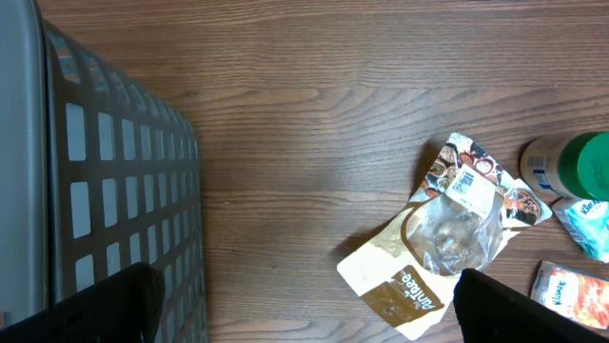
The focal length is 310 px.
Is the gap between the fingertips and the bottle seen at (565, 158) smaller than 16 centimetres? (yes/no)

no

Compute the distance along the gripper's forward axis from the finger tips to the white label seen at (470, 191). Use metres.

Around 0.209 metres to go.

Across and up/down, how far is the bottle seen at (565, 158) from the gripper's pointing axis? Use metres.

The sideways and vertical offset from the gripper's axis to the bottle seen at (565, 158) is 0.249 metres to the right and 0.044 metres down.

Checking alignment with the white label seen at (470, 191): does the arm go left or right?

Right, as far as I can tell.

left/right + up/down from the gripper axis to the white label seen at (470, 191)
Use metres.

The gripper should go 0.172 metres to the right and 0.086 metres down.

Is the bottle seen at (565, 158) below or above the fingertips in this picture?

The bottle seen at (565, 158) appears above the fingertips in the picture.

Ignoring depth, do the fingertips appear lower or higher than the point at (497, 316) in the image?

In the image, the fingertips appear higher than the point at (497, 316).

